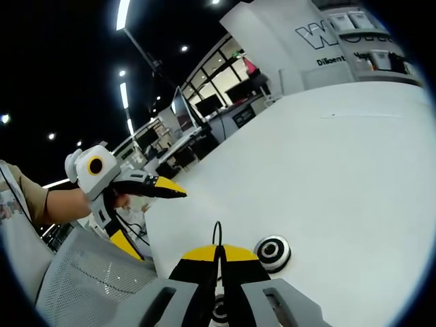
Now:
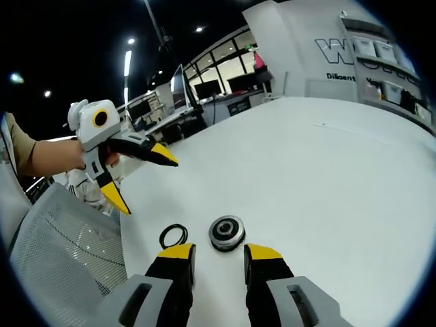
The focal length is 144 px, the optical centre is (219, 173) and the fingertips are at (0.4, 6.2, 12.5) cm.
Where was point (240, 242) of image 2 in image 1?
[287, 262]
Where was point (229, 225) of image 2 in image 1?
[274, 246]
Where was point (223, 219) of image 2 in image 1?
[265, 240]
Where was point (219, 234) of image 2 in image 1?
[264, 257]
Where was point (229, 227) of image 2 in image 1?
[274, 249]
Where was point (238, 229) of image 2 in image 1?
[284, 249]
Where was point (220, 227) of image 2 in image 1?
[264, 249]
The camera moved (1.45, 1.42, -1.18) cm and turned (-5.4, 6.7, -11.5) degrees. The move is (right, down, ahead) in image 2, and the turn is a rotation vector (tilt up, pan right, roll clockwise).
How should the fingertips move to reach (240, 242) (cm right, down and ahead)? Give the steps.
Same point in image 1: (287, 262)
Lens distortion: too large to triangulate
Depth ≈ 14.9 cm
Right of the camera ≈ 2.4 cm
Down from the camera ≈ 7.9 cm
From the fingertips = (right, down, depth) − fingertips = (2.4, 7.9, 14.9) − (0.4, 6.2, 12.5) = (2.0, 1.7, 2.4) cm
Would closing now pinch that exact spot? no
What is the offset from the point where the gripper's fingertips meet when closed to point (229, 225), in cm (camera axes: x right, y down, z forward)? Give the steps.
Same point in image 1: (274, 246)
Lens distortion: too large to triangulate
Depth ≈ 15.9 cm
Right of the camera ≈ 1.2 cm
Down from the camera ≈ 6.0 cm
From the fingertips = (right, down, depth) − fingertips = (1.2, 6.0, 15.9) − (0.4, 6.2, 12.5) = (0.8, -0.2, 3.4) cm
Would closing now pinch that exact spot? no
